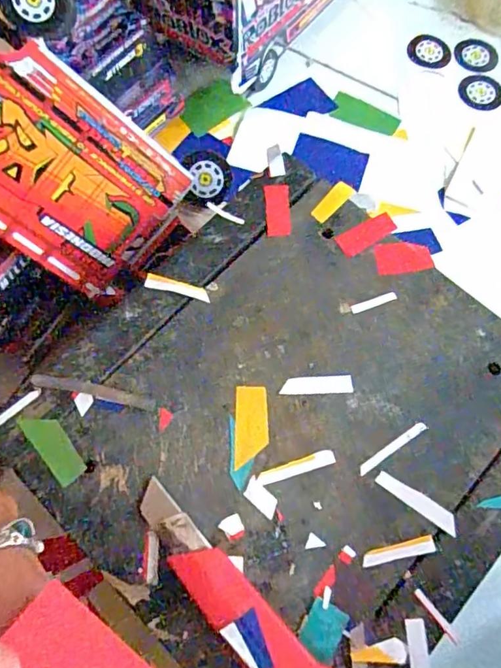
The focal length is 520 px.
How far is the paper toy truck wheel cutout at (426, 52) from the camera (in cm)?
68.1
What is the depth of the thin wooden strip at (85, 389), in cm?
32.5
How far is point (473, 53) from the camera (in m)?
0.673
